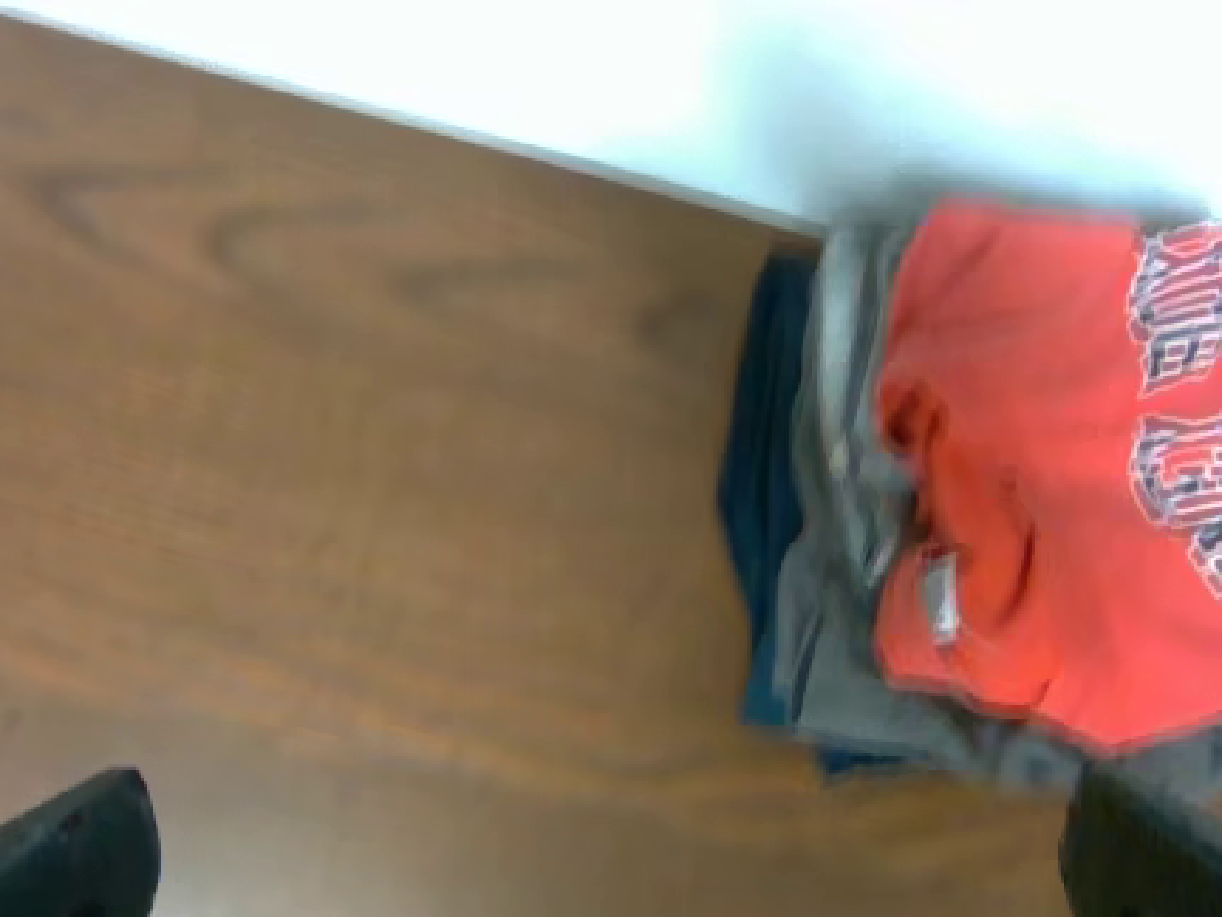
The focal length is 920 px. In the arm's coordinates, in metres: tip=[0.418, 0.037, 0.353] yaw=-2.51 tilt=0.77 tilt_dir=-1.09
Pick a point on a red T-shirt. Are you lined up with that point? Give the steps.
Red T-shirt: pixel (1065, 485)
Spot straight below the gripper: (490, 825)
Error right in the image ≈ 0.226 m
Error up in the image ≈ 0.136 m
Image right, in the arm's axes = (cos(yaw), sin(yaw)) = (cos(-2.51), sin(-2.51)) = (-0.807, -0.590)
Image up, in the arm's axes = (-sin(yaw), cos(yaw)) = (0.590, -0.807)
Move = error right × image right + error up × image up = 0.226 × (-0.807, -0.590) + 0.136 × (0.590, -0.807) = (-0.102, -0.243) m
New position = tip + move = (0.418, 0.037) + (-0.102, -0.243) = (0.316, -0.206) m
Length of the move = √((-0.102)² + (-0.243)²) = 0.264 m
Lined up (within 0.02 m)? 0.264 ≥ 0.02, so no
